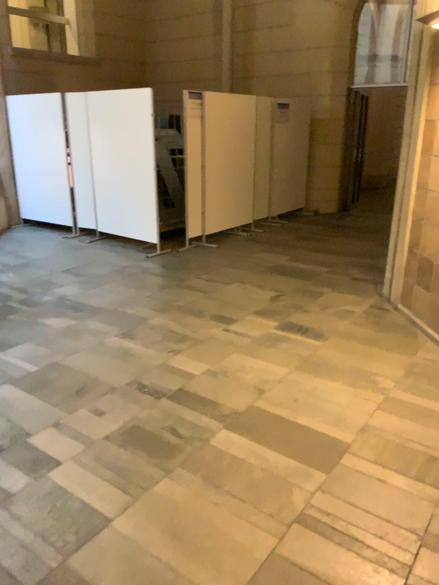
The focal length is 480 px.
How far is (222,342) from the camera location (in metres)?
3.58

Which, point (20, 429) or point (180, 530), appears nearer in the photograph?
point (180, 530)

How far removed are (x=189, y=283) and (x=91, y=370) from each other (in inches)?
74.4

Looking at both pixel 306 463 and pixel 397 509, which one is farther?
pixel 306 463

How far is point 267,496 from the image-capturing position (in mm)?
2109

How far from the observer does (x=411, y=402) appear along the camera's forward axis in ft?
9.26

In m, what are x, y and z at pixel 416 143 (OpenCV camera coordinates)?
(1.58, -1.14, 3.87)

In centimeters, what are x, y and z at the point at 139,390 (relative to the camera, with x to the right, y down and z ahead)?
(-48, 63, 292)

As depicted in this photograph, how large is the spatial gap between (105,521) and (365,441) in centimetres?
134

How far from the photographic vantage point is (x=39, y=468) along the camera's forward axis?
226cm

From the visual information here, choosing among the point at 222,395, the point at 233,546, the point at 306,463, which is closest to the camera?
the point at 233,546

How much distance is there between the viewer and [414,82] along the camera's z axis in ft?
12.6

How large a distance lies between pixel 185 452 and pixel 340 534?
82 cm

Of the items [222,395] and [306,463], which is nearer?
[306,463]

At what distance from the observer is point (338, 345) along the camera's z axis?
3.56 m

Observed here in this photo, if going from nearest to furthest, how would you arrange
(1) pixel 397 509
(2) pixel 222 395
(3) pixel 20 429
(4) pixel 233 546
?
1. (4) pixel 233 546
2. (1) pixel 397 509
3. (3) pixel 20 429
4. (2) pixel 222 395

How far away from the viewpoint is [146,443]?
8.02ft

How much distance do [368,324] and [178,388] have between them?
5.85 feet

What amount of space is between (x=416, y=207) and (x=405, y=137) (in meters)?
0.62

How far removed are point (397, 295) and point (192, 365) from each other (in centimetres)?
208

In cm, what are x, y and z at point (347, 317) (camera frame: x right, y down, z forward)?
(109, 27, 406)

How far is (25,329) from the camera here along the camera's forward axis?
3.80 m

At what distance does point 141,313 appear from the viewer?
411 cm
